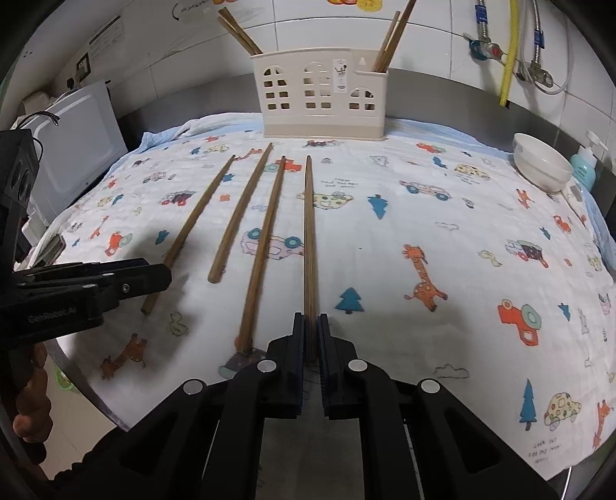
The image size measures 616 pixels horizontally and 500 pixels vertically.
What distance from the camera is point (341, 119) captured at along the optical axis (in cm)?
29.6

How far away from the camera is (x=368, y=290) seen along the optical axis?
0.476 feet

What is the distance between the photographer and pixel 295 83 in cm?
26.5

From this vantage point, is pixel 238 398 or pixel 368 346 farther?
pixel 368 346

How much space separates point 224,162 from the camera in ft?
0.966

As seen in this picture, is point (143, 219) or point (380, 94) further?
point (380, 94)

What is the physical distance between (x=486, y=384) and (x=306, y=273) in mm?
137

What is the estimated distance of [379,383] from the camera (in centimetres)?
6.7

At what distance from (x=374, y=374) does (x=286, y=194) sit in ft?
0.614

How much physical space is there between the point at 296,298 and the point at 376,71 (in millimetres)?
307

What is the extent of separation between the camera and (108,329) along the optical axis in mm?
133

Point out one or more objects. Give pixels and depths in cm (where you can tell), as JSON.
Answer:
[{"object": "cream house-shaped holder", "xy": [320, 100], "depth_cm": 28.0}, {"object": "white bowl", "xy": [543, 169]}, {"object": "white appliance", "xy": [76, 146]}, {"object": "blue soap bottle", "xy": [585, 164]}]

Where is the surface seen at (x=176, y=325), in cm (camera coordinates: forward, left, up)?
(13.6, 8.7, -4.2)

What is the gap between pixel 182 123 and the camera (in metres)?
0.435

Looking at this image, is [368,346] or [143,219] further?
[143,219]

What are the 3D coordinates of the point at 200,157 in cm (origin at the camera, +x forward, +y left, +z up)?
(32.2, 17.0, 16.6)

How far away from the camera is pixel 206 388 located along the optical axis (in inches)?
2.56

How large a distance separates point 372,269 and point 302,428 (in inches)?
4.22
